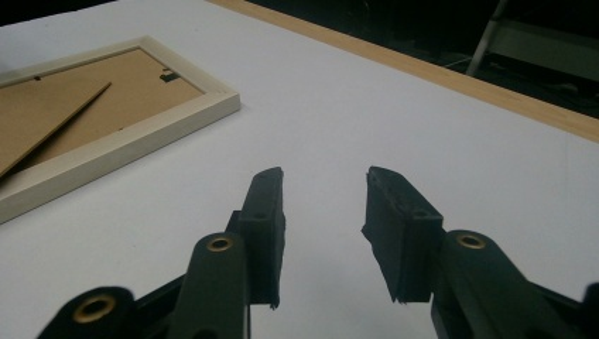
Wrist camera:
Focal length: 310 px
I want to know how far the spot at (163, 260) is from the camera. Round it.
Somewhere near 20 cm.
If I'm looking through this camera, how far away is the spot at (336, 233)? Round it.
Somewhere near 22 cm.
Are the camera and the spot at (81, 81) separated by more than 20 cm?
yes
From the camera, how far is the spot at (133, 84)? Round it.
I'd estimate 33 cm.
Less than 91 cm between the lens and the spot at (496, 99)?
yes
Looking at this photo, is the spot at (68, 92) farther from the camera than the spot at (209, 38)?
no
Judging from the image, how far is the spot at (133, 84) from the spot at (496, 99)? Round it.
I get 42 cm.
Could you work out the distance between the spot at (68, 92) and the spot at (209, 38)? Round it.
Roughly 20 cm.
